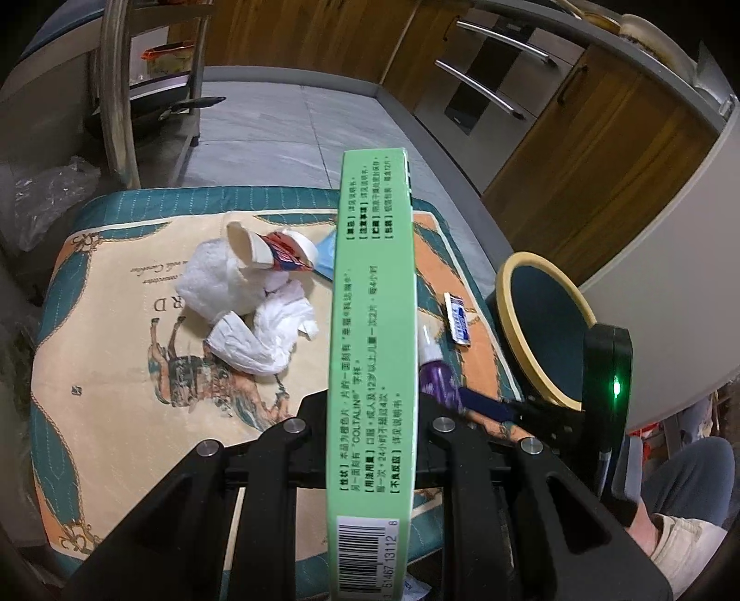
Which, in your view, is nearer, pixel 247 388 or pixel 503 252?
pixel 247 388

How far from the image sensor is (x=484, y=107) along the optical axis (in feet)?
2.28

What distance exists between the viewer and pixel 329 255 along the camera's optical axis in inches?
10.33

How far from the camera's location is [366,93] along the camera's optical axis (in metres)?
1.30

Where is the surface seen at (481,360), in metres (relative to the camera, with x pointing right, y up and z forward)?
(0.123, -0.061, 0.282)

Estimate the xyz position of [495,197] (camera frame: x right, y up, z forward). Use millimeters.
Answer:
(379, 313, 733)

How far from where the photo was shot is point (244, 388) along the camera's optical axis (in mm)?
197

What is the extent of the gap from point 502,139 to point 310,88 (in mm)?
1078

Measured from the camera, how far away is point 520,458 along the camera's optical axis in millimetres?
57

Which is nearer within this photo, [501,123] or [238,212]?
[238,212]

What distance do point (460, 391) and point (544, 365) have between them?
34.7 cm

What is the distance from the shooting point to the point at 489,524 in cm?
4.0

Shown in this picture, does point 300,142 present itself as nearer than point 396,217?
No

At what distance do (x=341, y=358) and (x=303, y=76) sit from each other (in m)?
1.64

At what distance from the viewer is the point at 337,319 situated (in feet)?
0.20

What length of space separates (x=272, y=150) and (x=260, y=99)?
50.1 cm

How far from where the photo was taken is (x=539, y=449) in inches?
2.29

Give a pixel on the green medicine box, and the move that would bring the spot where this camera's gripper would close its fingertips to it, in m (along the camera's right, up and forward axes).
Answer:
(373, 324), offset (0.002, 0.030, -0.071)
